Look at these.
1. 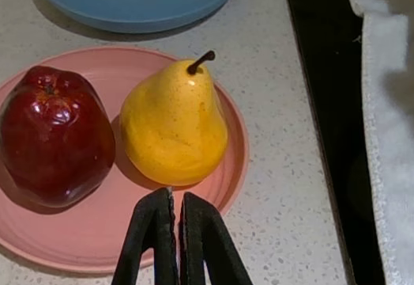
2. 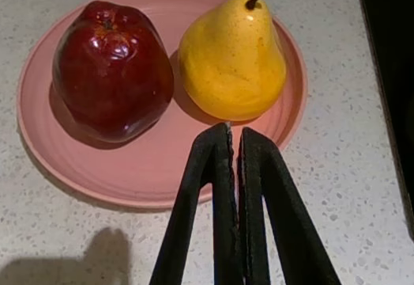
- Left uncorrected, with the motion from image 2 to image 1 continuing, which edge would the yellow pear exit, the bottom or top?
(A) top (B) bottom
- B
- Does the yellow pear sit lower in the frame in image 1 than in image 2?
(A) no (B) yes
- B
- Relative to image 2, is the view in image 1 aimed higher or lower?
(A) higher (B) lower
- A
